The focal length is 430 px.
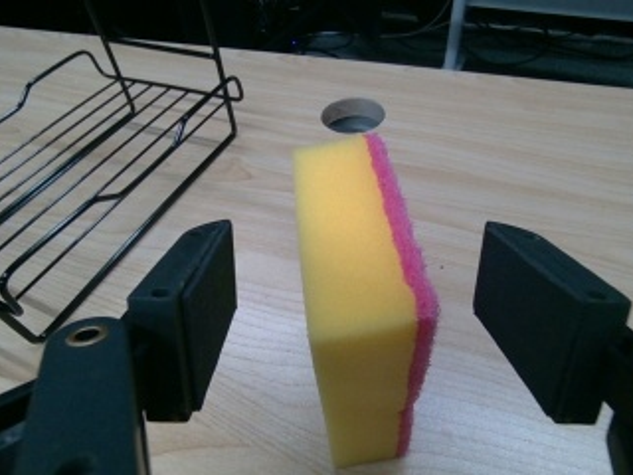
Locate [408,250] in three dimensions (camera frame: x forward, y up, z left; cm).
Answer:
(10.5, -0.3, -2.3)

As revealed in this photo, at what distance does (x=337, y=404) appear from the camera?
122 millimetres

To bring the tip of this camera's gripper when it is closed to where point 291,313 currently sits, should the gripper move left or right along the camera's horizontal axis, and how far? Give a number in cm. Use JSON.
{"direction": "left", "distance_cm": 2.3}

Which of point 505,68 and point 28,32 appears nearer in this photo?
point 28,32

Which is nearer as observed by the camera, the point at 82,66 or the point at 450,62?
the point at 82,66

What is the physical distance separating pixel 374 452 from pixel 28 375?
0.17 metres

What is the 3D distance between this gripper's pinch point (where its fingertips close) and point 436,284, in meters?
0.13

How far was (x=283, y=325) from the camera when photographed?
0.22 metres

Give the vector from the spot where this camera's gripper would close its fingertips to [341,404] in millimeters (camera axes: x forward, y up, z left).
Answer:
(10, -39, 3)

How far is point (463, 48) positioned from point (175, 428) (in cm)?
192.8

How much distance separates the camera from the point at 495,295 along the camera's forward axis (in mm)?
93

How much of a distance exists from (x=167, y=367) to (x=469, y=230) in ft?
0.70

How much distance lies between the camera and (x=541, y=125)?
31.0cm

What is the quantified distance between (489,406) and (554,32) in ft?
6.61

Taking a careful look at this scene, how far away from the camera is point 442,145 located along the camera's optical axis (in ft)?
1.00

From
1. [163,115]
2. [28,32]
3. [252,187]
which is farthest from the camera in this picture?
[28,32]

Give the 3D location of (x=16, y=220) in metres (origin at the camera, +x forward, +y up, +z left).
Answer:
(0.295, 0.012, 0.206)

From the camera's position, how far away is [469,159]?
0.29 metres

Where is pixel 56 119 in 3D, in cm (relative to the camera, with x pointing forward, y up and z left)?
(37.9, 10.4, 23.0)

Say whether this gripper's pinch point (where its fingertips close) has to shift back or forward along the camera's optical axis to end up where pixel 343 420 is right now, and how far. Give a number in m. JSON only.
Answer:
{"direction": "forward", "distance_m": 0.020}

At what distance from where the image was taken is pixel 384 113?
0.34 m

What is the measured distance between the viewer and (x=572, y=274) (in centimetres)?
7.7

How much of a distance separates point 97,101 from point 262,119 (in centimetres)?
16.6

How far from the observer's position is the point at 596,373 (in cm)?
7.2

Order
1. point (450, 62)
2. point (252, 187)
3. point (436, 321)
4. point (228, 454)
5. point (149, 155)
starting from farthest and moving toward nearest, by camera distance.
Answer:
point (450, 62), point (149, 155), point (252, 187), point (228, 454), point (436, 321)

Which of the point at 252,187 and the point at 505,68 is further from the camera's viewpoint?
the point at 505,68

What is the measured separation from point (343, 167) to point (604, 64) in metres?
1.94
